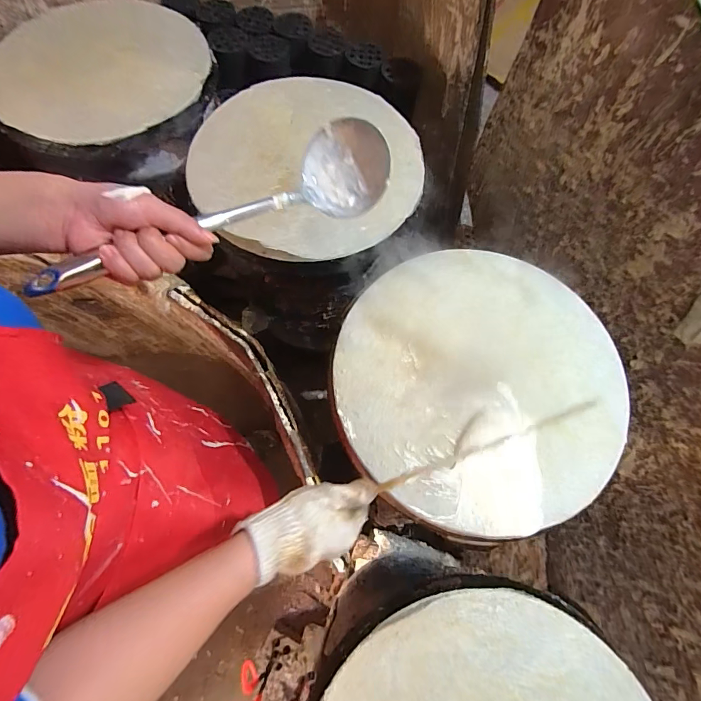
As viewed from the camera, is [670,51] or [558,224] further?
[558,224]

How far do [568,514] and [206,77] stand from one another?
0.903 meters

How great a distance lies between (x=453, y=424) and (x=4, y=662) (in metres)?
0.428

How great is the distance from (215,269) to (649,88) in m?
0.994

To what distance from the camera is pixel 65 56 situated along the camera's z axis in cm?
75.0

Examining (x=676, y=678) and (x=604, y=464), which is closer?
(x=604, y=464)

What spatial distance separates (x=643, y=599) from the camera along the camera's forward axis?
65.8 cm

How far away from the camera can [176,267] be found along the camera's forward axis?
0.335 m

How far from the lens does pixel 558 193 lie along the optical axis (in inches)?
37.64

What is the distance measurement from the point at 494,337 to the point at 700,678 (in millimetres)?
574

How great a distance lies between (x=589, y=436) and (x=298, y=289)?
1.632 feet

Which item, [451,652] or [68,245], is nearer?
[68,245]

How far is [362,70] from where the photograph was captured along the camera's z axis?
99.6 centimetres

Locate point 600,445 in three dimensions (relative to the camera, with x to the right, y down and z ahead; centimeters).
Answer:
(31.2, 11.7, 49.1)

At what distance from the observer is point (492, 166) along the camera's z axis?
136.0 centimetres

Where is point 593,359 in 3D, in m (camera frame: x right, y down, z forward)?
(0.330, 0.012, 0.534)

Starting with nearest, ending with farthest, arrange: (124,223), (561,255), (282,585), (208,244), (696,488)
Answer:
(124,223) → (208,244) → (696,488) → (561,255) → (282,585)

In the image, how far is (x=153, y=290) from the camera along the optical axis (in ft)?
2.134

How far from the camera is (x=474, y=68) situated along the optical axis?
0.874 metres

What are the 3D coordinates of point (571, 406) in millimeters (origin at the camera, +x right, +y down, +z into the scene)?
(282, 71, 502)

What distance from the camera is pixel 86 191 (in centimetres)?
30.8

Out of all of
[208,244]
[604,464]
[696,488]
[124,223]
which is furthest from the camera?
[696,488]

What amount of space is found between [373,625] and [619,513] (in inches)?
22.31
